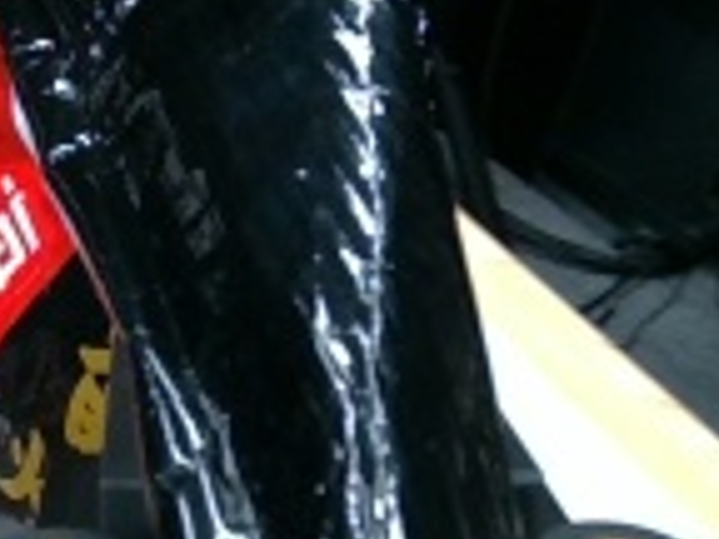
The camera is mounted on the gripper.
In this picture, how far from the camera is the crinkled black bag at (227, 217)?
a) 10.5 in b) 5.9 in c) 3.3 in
c)
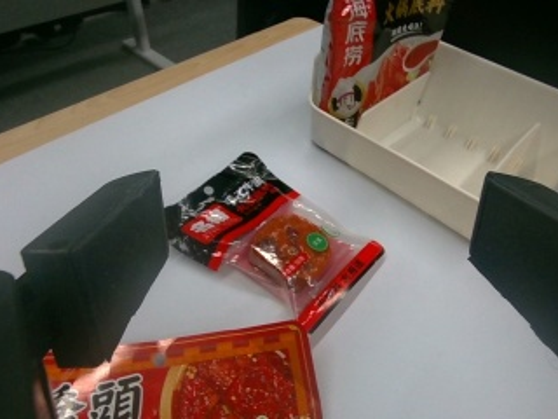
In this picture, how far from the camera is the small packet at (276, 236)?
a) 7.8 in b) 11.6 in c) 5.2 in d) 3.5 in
b)
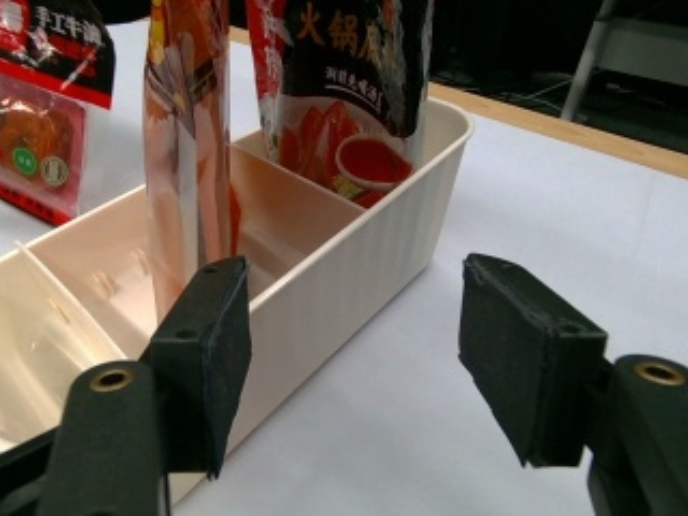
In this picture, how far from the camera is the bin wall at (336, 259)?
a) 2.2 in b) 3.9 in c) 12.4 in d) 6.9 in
d)
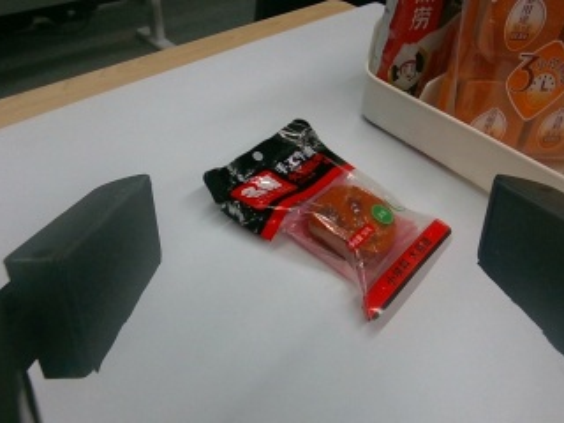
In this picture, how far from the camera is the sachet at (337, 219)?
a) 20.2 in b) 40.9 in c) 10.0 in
c)
